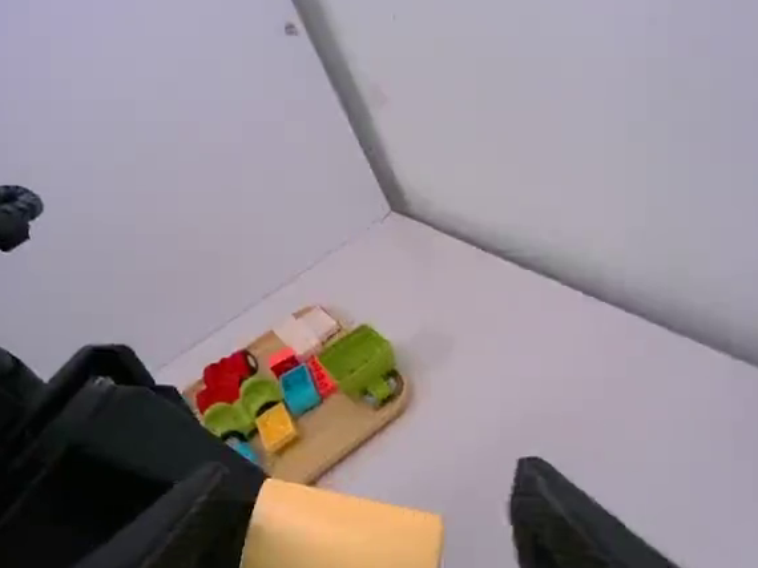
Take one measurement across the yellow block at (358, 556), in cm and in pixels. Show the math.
Actual span ≈ 3.2 cm
Endpoints: (245, 543), (441, 567)
Span in the image = sqrt((441 - 245)^2 + (567 - 543)^2) = 197 px
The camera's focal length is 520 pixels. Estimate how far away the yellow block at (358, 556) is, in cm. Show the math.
Distance from the camera = focal length * actual span / span in the image = 520 * 3.2 / 197 = 8.4 cm
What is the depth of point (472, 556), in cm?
35.1
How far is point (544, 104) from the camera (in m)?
0.446
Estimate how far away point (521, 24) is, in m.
0.413
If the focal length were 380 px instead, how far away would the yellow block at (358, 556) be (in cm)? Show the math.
Distance from the camera = focal length * actual span / span in the image = 380 * 3.2 / 197 = 6.2 cm
